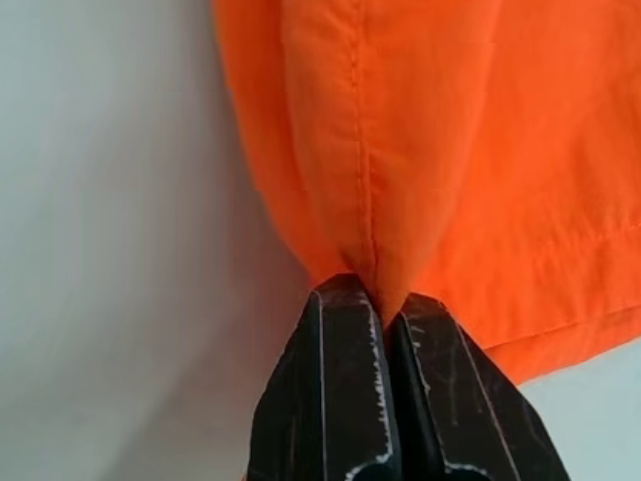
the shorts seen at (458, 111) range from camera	90 millimeters
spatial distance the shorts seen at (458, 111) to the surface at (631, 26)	91 millimeters
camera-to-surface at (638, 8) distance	152 millimeters
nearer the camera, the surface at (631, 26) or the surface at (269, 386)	the surface at (269, 386)
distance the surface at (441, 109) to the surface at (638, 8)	99 millimeters
